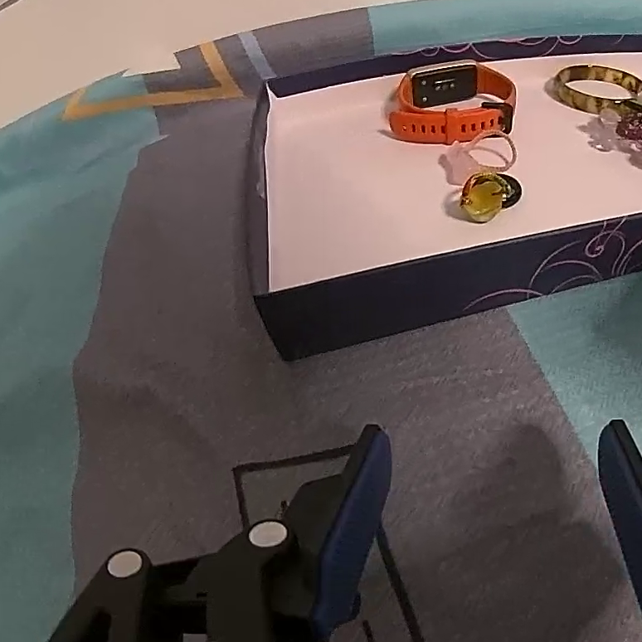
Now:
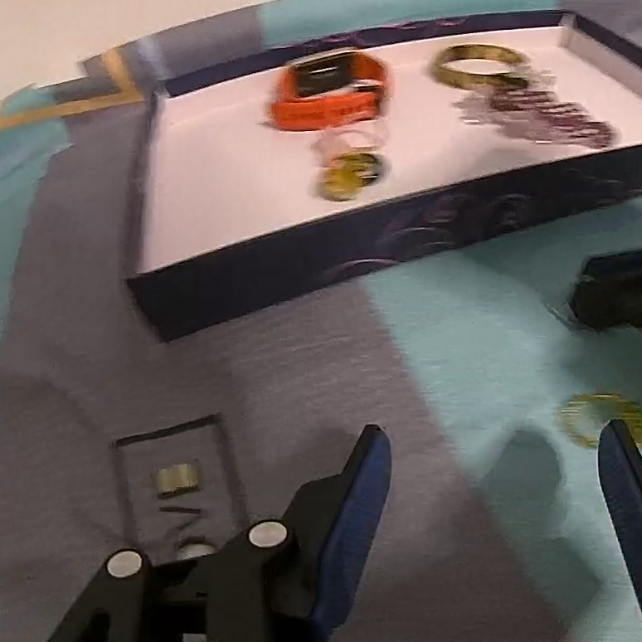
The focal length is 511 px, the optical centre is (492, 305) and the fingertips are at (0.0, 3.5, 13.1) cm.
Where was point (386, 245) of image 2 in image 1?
[534, 277]
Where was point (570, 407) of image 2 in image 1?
out of view
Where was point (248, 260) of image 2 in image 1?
[389, 284]
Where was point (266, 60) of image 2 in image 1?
[381, 66]
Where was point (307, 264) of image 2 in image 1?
[454, 293]
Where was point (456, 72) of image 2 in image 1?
[581, 94]
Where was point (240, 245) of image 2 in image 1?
[383, 269]
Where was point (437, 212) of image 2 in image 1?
[586, 246]
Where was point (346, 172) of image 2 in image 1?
[484, 193]
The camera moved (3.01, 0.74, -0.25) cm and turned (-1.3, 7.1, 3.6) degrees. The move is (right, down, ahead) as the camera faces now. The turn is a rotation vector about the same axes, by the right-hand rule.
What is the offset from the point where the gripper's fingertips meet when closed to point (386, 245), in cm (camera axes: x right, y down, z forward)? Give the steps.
In image 1: (534, 277)
Lens distortion: small
With the camera's turn undone = (534, 277) rotated by (1.3, -7.1, -3.6) degrees = (468, 265)
Disparity in x = 468 − 386 = 82 px
Pixels from centre = 468 − 492 = -24 px
Depth = (focal length × move right − pixels from centre × move ahead) ÷ disparity = (511 × 3.01 − (-24) × (-0.25)) ÷ 82 = (1538.11 − 6) ÷ 82 = 1532.11 ÷ 82 = 18.7 cm
Right of the camera = (x − centre x) × depth ÷ focal length = (386 − 492) × 18.7 ÷ 511 = -3.9 cm
Down from the camera = (y − centre y) × depth ÷ focal length = (245 − 305) × 18.7 ÷ 511 = -2.2 cm
Offset = (right, down, depth) − fingertips = (-3.9, -2.2, 18.7) − (0.0, 3.5, 13.1) = (-3.9, -5.7, 5.6) cm
Between the fingers? no
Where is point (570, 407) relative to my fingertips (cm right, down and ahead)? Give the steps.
In image 1: out of view, so can't triangulate
Depth ≈ 15.4 cm
Right of the camera = (x − centre x) × depth ÷ focal length = (570 − 492) × 15.4 ÷ 511 = 2.4 cm
Down from the camera = (y − centre y) × depth ÷ focal length = (407 − 305) × 15.4 ÷ 511 = 3.1 cm
Offset = (right, down, depth) − fingertips = (2.4, 3.1, 15.4) − (0.0, 3.5, 13.1) = (2.4, -0.4, 2.3) cm
Between the fingers? no
